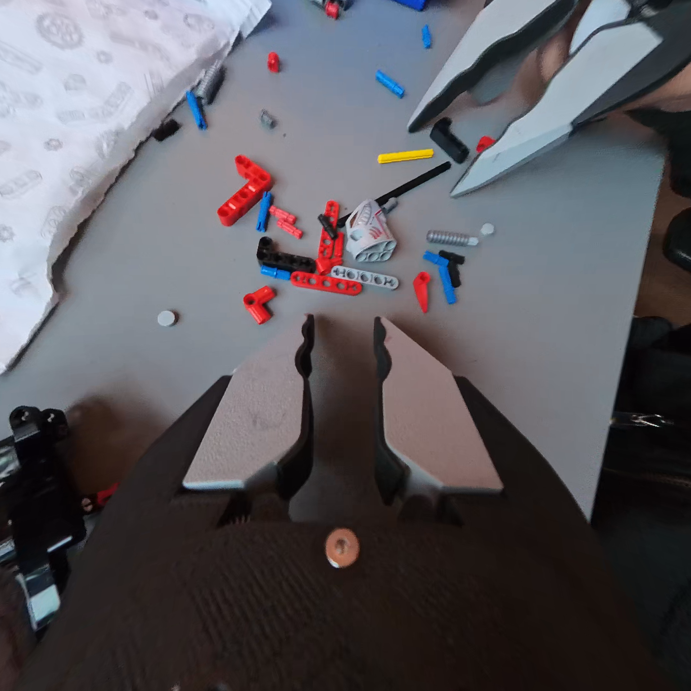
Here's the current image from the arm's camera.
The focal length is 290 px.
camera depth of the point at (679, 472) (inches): 7.0
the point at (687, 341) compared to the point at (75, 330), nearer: point at (75, 330)
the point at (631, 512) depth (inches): 7.0
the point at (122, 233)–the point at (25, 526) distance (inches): 5.2
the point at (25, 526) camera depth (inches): 3.9
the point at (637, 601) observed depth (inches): 6.4
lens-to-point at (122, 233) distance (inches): 6.0
